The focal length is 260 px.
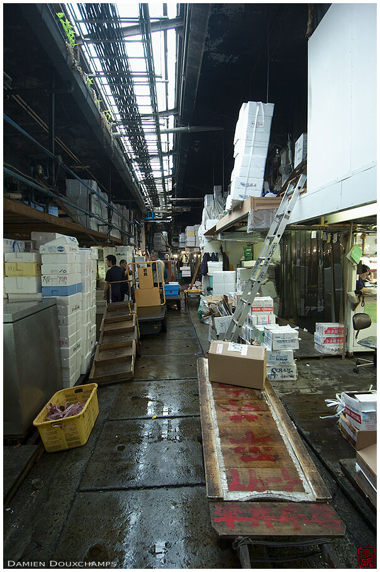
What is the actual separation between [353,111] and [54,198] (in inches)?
214

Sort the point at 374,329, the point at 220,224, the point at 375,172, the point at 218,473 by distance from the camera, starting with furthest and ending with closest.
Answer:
1. the point at 220,224
2. the point at 374,329
3. the point at 375,172
4. the point at 218,473

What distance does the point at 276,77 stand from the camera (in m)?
6.06

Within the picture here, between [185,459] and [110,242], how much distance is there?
9.42 metres

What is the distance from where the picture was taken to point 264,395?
2.96m

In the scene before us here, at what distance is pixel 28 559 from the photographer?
2.03m

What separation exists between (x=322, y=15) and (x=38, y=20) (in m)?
3.97

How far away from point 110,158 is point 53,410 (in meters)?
7.07

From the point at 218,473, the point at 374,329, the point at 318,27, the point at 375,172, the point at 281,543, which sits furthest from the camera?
the point at 374,329

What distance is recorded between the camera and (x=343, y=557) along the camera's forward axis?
6.55 ft

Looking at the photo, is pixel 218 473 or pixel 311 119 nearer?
pixel 218 473

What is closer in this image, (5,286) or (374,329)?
(5,286)

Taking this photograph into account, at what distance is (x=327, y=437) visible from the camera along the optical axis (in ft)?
10.6

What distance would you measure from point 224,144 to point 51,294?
27.6 ft

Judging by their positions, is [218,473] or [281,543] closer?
[281,543]

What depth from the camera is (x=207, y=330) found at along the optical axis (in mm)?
8344

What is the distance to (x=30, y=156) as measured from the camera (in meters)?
7.74

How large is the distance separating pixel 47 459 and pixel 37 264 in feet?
8.86

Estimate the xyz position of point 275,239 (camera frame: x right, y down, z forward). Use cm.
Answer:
(147, -79, 442)

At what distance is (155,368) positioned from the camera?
18.3 ft

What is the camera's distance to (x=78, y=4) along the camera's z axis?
3846mm

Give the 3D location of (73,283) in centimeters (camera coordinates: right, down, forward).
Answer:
(-199, -5, 443)

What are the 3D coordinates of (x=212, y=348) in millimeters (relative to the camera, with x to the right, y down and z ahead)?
(286, 780, 3225)
